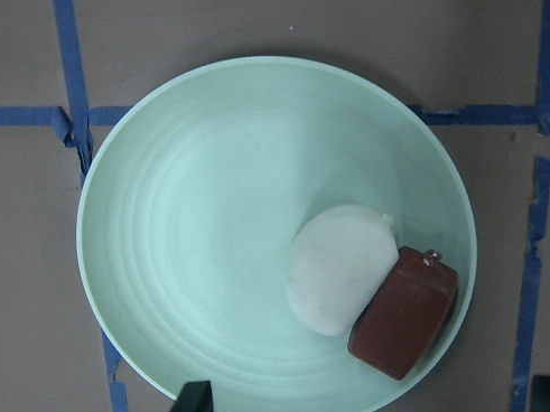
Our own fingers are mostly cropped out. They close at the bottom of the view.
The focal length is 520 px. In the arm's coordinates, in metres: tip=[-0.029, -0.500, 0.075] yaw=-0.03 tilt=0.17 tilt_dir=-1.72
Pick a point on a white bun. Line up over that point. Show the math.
White bun: at (336, 267)
Going straight down, the gripper lands at: (358, 270)
Error right in the picture ≈ -0.011 m
Error up in the picture ≈ 0.001 m
Picture right, in the arm's axes = (cos(yaw), sin(yaw)) = (cos(-0.03), sin(-0.03)) = (1.000, -0.030)
Picture up, in the arm's axes = (-sin(yaw), cos(yaw)) = (0.030, 1.000)
Move = error right × picture right + error up × picture up = -0.011 × (1.000, -0.030) + 0.001 × (0.030, 1.000) = (-0.011, 0.001) m
Target = tip + move = (-0.029, -0.500) + (-0.011, 0.001) = (-0.040, -0.499) m
Length of the move = √((-0.011)² + 0.001²) = 0.011 m
Lined up to begin with (within 0.02 m)? 0.011 < 0.02, so yes
